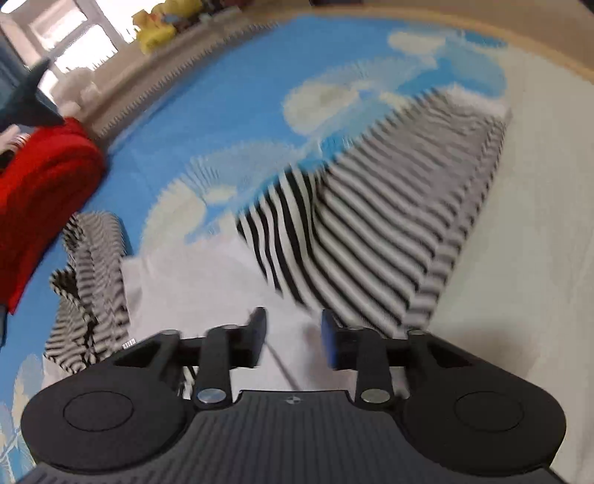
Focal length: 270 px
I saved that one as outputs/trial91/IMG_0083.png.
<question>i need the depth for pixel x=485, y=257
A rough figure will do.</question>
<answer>20 cm.</answer>
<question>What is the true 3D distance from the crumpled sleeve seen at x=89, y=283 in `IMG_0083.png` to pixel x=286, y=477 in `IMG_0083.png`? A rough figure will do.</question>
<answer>46 cm.</answer>
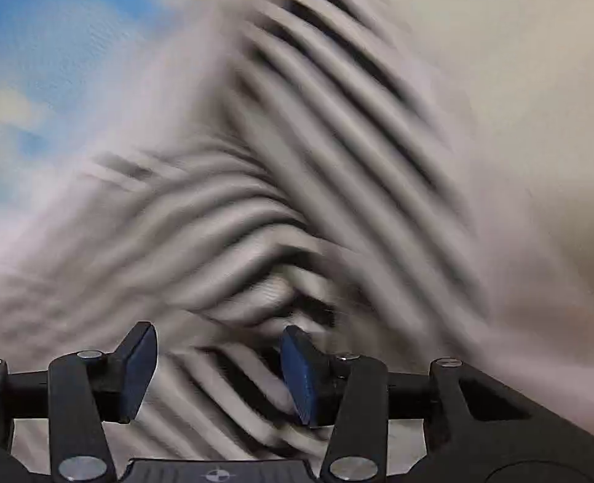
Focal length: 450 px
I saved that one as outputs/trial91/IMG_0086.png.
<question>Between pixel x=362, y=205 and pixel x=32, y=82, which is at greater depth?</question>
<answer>Pixel x=32, y=82.</answer>
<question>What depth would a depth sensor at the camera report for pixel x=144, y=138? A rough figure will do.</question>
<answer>28 cm.</answer>
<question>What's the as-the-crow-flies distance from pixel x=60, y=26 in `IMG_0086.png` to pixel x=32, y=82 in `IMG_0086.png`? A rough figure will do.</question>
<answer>6 cm.</answer>
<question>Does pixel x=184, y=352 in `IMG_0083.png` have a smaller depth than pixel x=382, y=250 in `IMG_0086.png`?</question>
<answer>Yes.</answer>
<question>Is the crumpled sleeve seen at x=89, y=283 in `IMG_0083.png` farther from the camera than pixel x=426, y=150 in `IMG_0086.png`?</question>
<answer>Yes.</answer>
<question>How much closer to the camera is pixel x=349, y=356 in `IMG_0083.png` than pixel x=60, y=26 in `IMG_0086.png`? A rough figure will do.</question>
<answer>26 cm.</answer>
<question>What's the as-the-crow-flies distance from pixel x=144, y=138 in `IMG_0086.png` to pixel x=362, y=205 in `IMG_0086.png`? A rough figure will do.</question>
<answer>15 cm.</answer>
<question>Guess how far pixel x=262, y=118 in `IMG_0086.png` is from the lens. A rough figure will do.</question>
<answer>25 cm.</answer>
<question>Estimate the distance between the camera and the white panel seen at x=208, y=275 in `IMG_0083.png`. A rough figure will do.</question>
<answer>29 cm.</answer>
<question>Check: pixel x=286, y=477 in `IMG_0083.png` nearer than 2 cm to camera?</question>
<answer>No.</answer>
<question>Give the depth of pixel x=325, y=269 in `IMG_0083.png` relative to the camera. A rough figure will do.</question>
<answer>25 cm.</answer>
